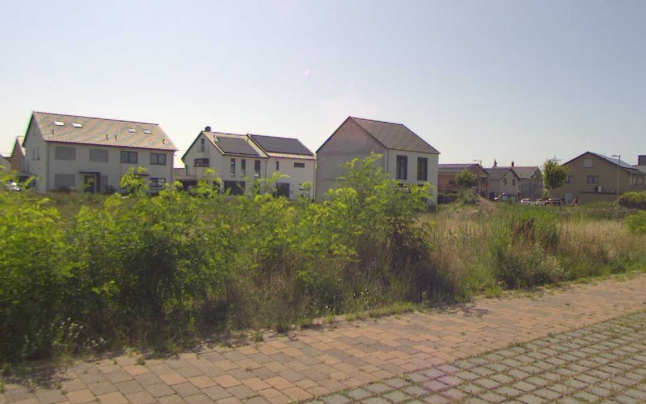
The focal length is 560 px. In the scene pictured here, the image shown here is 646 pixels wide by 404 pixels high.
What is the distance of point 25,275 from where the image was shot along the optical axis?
5.10 metres

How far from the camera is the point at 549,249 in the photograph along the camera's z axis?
10.1 metres

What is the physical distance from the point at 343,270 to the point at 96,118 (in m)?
68.7

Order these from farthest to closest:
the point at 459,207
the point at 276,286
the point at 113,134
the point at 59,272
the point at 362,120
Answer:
1. the point at 113,134
2. the point at 362,120
3. the point at 459,207
4. the point at 276,286
5. the point at 59,272

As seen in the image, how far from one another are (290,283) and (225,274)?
0.79m

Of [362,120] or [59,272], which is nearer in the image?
[59,272]

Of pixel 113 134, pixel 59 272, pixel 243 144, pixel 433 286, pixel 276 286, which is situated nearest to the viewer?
pixel 59 272

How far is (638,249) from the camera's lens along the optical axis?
39.0ft

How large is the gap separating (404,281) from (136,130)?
6755cm

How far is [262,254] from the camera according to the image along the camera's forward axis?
7827 mm

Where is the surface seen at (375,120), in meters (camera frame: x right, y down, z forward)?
(6.03, -8.83, 62.73)

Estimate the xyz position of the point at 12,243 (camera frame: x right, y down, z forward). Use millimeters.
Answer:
(-2924, 376, 5424)

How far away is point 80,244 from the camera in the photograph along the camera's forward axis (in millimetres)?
5602

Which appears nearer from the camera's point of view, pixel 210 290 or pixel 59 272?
pixel 59 272

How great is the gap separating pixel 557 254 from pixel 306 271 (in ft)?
17.5

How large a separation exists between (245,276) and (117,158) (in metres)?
62.5

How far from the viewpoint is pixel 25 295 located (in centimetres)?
493

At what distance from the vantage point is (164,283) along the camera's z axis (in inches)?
227

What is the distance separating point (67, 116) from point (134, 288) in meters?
68.2

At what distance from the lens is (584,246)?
34.3 feet

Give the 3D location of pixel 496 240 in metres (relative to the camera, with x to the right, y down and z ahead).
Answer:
(2.78, 0.60, 8.82)

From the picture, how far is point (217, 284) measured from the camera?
6.47m
